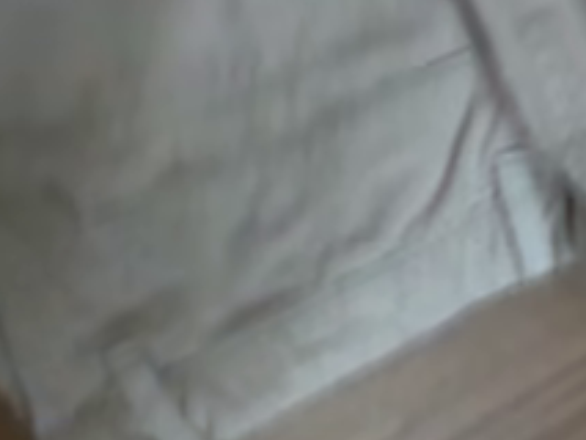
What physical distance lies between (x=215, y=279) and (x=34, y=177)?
0.216 feet

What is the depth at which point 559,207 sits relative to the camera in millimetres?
314

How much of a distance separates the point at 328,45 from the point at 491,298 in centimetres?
11.2

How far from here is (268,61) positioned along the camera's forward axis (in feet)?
0.94

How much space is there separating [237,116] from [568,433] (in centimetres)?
18.7

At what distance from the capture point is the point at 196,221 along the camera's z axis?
0.30m

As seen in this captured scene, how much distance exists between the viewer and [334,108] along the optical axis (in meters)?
0.29

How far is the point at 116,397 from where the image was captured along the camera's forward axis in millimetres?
303

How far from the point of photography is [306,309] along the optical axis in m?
0.32

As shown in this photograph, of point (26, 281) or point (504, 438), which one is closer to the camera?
point (26, 281)

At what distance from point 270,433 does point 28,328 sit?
3.66 inches

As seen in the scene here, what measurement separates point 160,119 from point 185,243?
4.2 cm

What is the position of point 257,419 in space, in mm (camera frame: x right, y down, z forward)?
(-11, 70, 318)

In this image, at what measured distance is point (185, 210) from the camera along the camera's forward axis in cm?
30.1

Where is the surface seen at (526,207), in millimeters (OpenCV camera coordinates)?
(84, -4, 313)

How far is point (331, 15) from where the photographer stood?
0.28 metres

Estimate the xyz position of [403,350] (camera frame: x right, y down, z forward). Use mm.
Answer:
(41, 48, 327)

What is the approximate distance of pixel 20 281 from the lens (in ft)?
0.99

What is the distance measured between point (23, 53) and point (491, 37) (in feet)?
0.47
